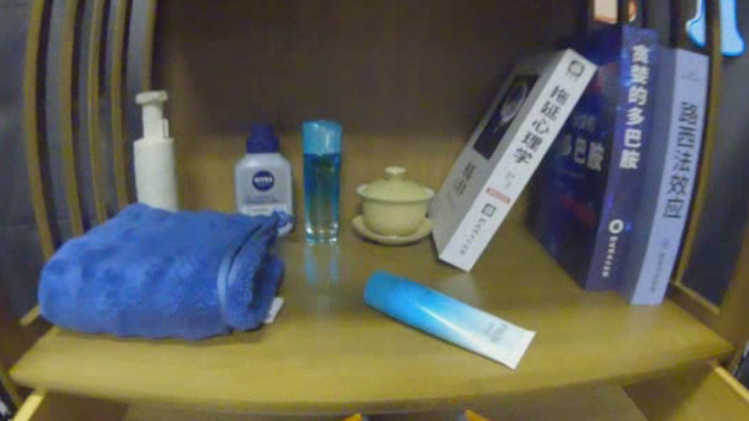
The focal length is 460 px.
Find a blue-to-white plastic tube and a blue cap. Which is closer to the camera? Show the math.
Blue-to-white plastic tube: pixel (447, 318), depth ≈ 30.4 cm
Blue cap: pixel (262, 137), depth ≈ 44.1 cm
Comparison: 30.4 < 44.1
Answer: blue-to-white plastic tube
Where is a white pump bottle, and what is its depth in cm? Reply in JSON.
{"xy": [156, 151], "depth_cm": 39.1}
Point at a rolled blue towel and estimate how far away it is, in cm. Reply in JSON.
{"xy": [159, 273], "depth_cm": 26.2}
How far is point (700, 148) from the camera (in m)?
0.327
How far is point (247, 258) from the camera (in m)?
0.289
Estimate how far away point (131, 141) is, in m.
0.394
